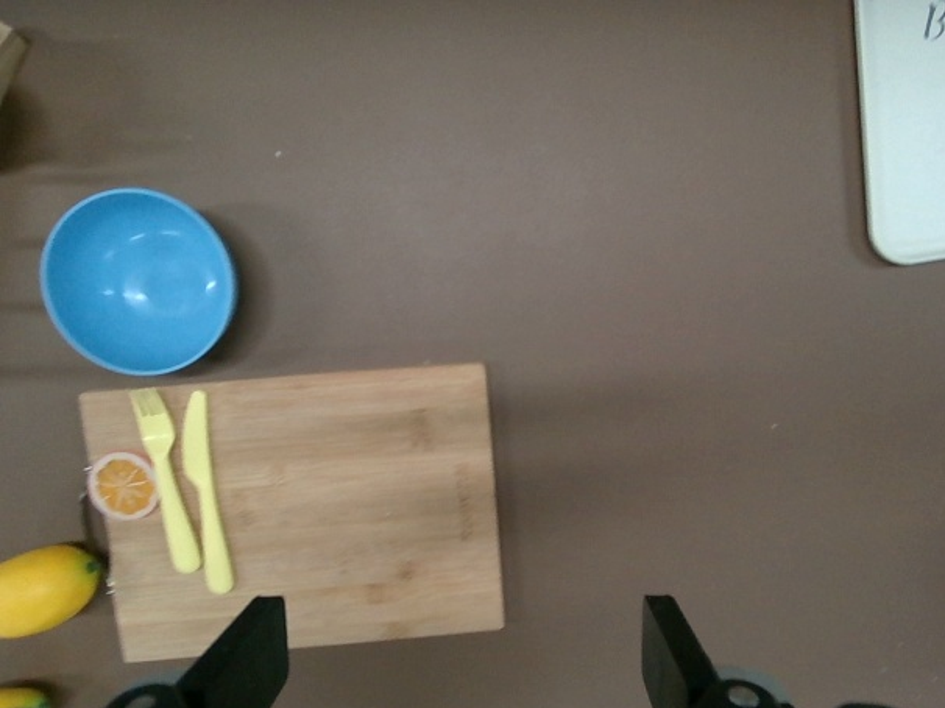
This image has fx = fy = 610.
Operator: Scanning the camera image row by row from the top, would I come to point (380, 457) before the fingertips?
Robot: Yes.
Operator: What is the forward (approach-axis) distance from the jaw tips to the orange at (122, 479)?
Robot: 32.3 cm.
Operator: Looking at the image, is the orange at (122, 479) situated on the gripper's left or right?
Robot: Left.
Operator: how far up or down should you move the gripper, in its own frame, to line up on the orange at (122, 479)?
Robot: Down by 4.7 cm.
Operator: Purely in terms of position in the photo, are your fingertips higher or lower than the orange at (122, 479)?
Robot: Lower.
